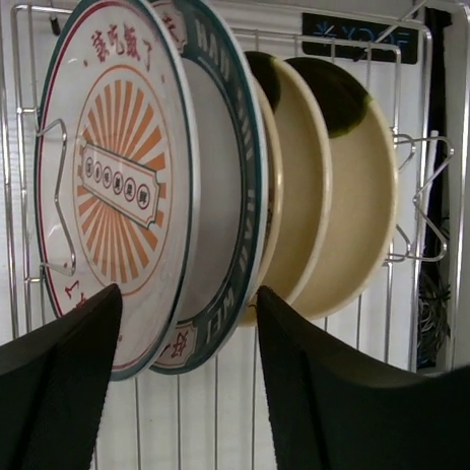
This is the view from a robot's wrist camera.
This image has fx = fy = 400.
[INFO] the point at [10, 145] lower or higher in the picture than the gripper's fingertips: Higher
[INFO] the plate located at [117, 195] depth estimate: 19.1 centimeters
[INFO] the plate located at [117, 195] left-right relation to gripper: Left
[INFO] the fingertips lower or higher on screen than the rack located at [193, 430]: Higher
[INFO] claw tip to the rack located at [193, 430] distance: 22.1 centimeters
